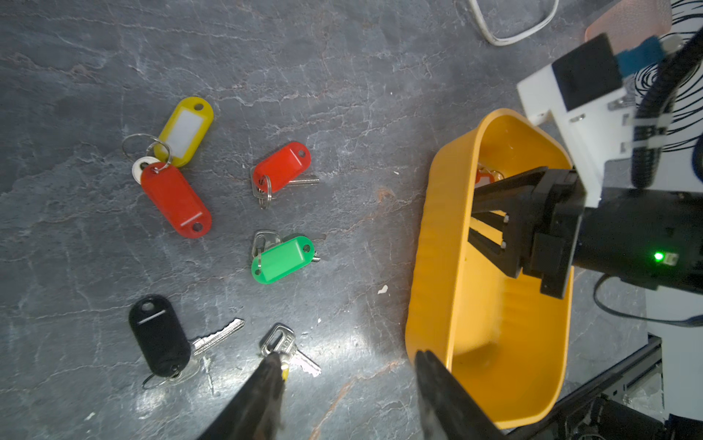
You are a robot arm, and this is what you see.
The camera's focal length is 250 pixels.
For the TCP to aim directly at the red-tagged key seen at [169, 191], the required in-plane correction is 111 mm left and 35 mm up.
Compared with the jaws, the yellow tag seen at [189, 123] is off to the left.
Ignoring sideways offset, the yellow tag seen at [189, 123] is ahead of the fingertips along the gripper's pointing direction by 107 mm.
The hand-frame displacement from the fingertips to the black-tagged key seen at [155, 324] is 120 mm left, 33 mm down and 47 mm forward.
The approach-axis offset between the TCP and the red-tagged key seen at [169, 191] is 81 mm.
